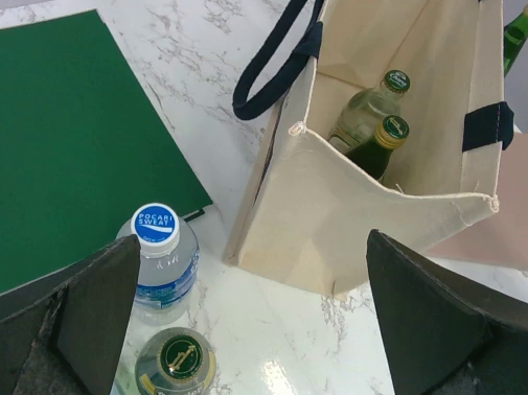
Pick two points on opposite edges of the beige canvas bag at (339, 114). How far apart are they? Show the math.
Actual span ~ 20.6 cm
Edge pixels: (236, 110), (511, 123)
Span in the image = sqrt((511 - 236)**2 + (123 - 110)**2) = 275 px
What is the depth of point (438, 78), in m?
0.407
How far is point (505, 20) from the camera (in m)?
0.695
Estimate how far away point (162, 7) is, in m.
0.627
